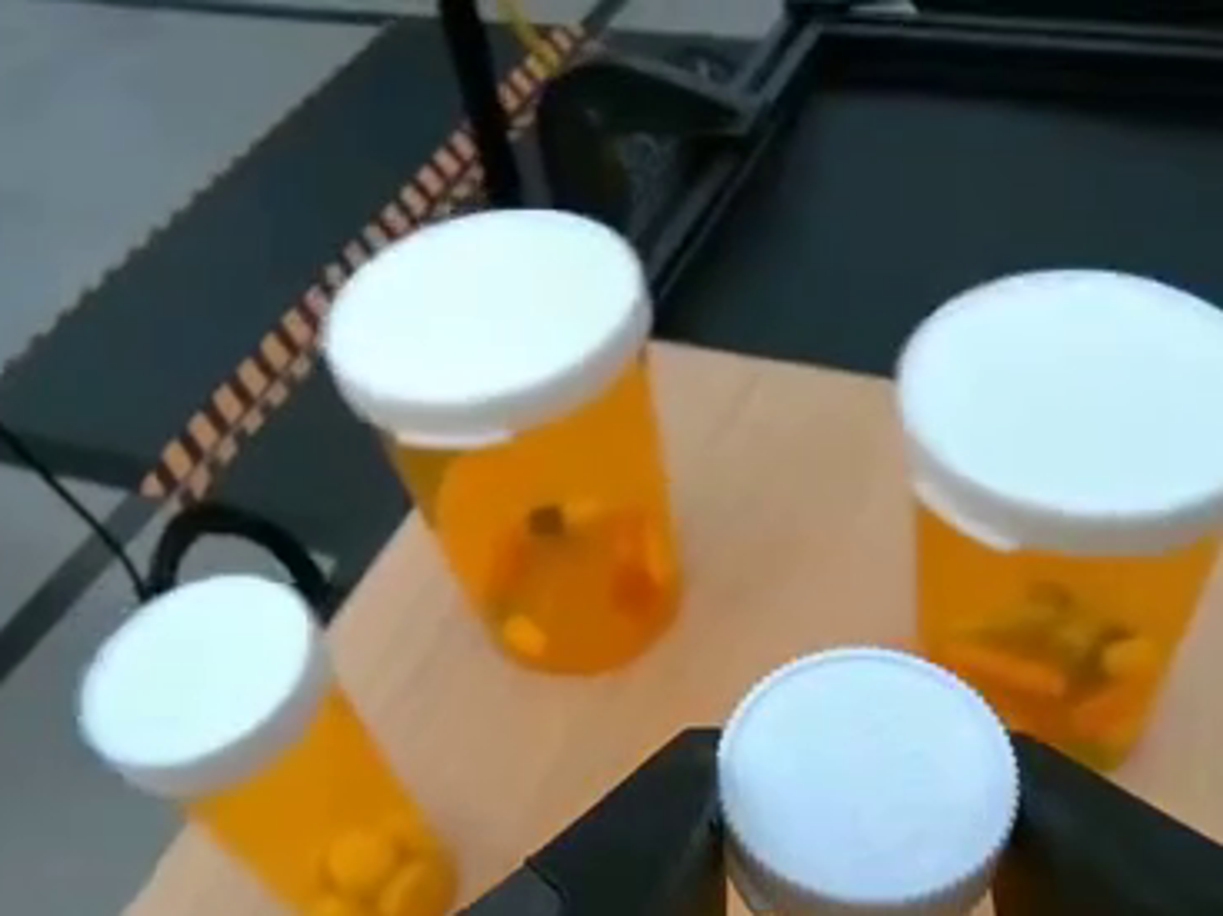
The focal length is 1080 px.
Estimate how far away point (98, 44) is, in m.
2.561
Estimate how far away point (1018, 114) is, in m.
0.369
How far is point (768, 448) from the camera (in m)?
0.219
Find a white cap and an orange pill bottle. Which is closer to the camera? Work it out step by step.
White cap: at (1094, 401), depth ≈ 12.7 cm
Orange pill bottle: at (488, 318), depth ≈ 14.9 cm
Comparison: 12.7 < 14.9
Closer to the camera: white cap
